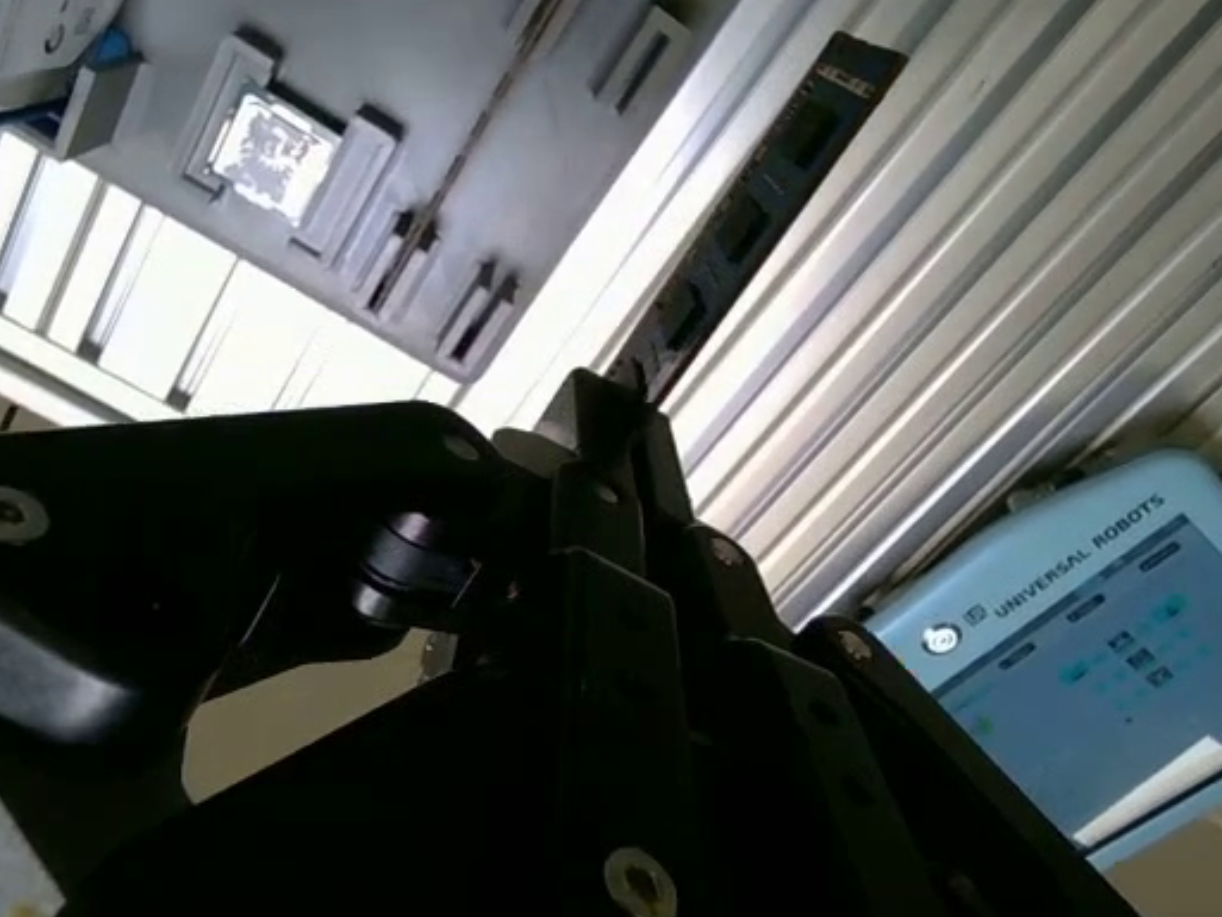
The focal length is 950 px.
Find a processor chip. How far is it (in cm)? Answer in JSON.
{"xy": [272, 151], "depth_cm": 32.7}
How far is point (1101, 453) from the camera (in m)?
0.406
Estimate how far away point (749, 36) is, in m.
0.326
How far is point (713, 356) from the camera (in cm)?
38.3
